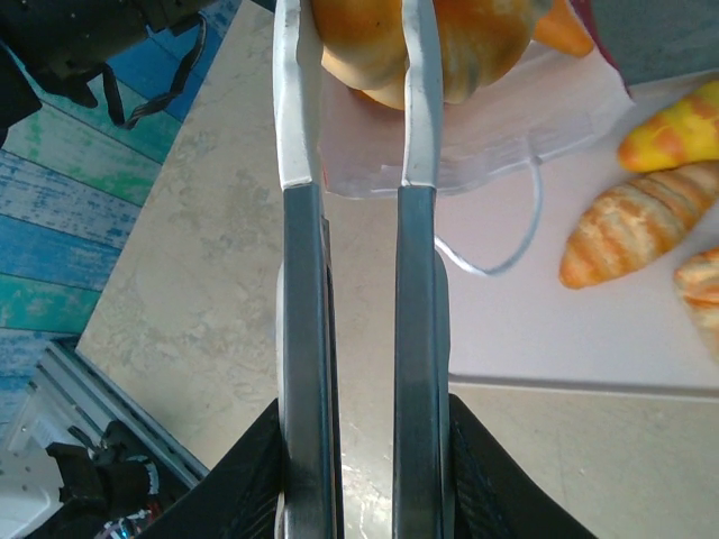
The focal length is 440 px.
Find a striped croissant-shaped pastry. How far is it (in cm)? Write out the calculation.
Location: (637, 219)
Edge pixels: (623, 184), (656, 258)
Apparent size = √((656 - 623)² + (258 - 184)²) = 81 px
True size ≈ 6.4 cm
Depth = focal length · true size / apparent size = 440 · 6.4 / 81 = 34.8 cm
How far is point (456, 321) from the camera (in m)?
0.42
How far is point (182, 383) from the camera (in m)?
0.56
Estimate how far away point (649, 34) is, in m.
0.41
